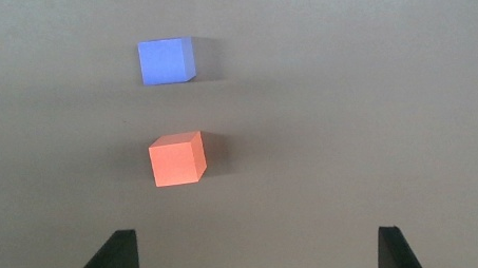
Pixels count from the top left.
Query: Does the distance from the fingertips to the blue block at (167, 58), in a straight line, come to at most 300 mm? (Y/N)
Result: N
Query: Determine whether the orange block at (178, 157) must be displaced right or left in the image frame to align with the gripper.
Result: right
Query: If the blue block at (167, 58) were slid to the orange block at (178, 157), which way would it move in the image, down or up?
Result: down
